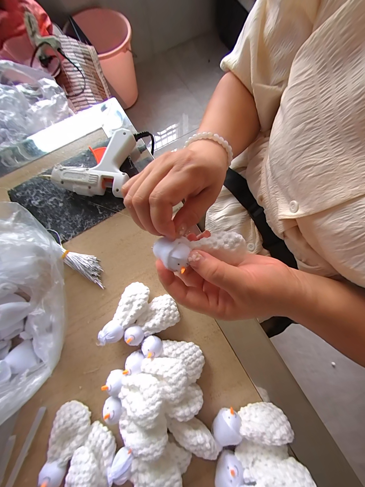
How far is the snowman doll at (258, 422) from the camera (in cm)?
20.4
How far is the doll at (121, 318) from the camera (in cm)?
23.7
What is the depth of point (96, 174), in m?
0.272
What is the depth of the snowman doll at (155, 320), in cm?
23.6
